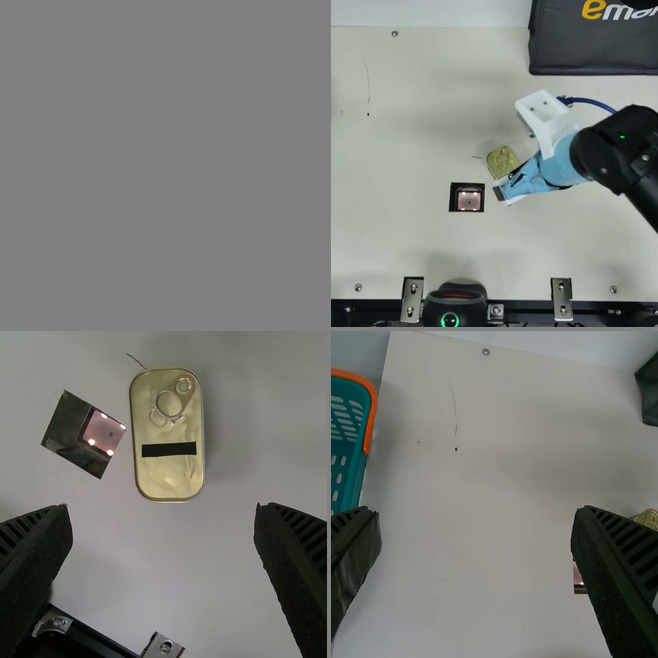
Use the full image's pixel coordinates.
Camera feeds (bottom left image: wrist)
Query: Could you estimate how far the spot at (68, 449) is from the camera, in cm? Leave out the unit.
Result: 27.4
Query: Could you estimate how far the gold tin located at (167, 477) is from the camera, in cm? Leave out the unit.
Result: 20.4
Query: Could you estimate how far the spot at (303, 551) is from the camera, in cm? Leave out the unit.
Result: 8.0
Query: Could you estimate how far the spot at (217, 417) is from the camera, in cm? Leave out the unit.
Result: 24.0
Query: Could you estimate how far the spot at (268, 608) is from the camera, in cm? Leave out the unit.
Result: 26.4
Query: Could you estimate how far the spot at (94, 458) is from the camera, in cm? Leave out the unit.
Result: 27.0
